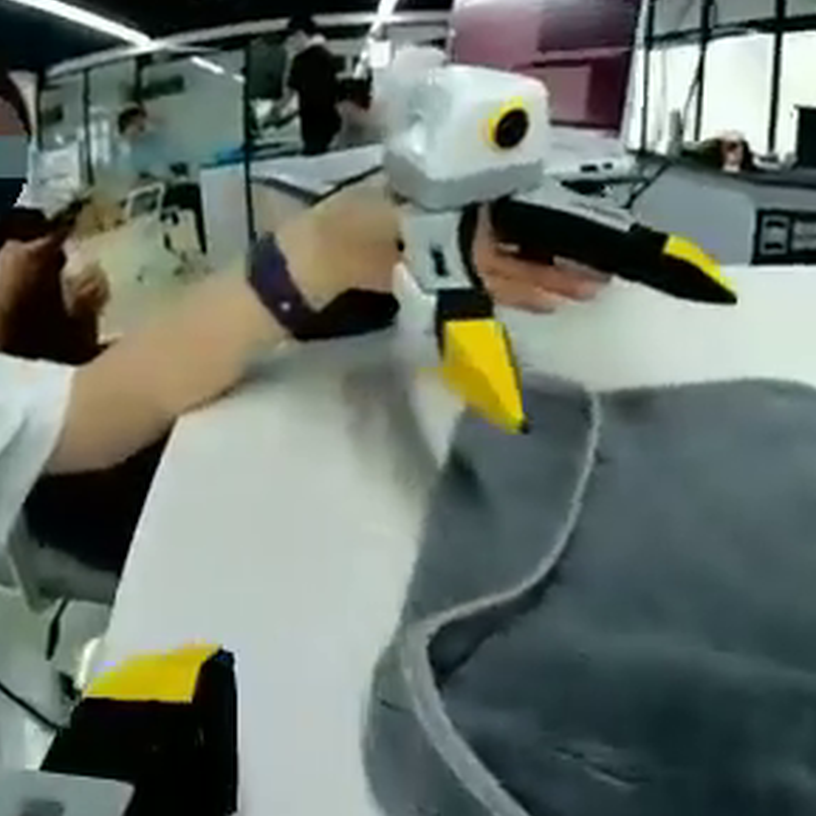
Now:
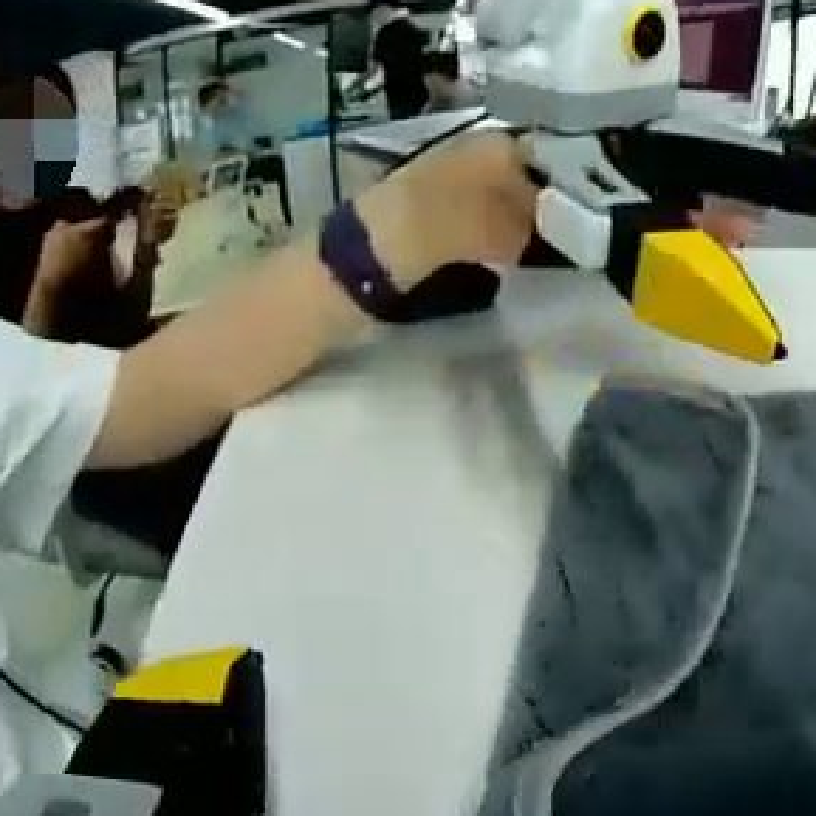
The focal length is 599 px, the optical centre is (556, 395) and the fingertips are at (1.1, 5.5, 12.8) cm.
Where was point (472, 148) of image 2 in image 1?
[371, 200]
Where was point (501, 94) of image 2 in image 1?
[392, 162]
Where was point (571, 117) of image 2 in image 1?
[438, 197]
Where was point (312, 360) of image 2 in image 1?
[239, 371]
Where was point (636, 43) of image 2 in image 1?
[498, 137]
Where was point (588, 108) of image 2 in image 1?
[453, 189]
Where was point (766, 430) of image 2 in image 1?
[613, 416]
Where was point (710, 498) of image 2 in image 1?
[556, 474]
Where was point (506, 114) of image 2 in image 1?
[395, 178]
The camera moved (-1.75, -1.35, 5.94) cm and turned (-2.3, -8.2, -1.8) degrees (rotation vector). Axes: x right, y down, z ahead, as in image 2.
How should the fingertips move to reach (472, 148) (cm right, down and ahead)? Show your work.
Match in image 1: (371, 200)
Lens distortion: too large to triangulate
Estimated depth ≈ 25.3 cm
Right of the camera ≈ -3.8 cm
Down from the camera ≈ -11.2 cm
Offset = (right, down, depth) − fingertips = (-3.8, -11.2, 25.3) − (1.1, 5.5, 12.8) = (-4.9, -16.7, 12.5) cm
Between the fingers? no
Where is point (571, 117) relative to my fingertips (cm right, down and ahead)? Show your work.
Match in image 1: (438, 197)
Lens distortion: too large to triangulate
Estimated depth ≈ 21.1 cm
Right of the camera ≈ 0.6 cm
Down from the camera ≈ -10.6 cm
Offset = (right, down, depth) − fingertips = (0.6, -10.6, 21.1) − (1.1, 5.5, 12.8) = (-0.5, -16.1, 8.3) cm
Between the fingers? no
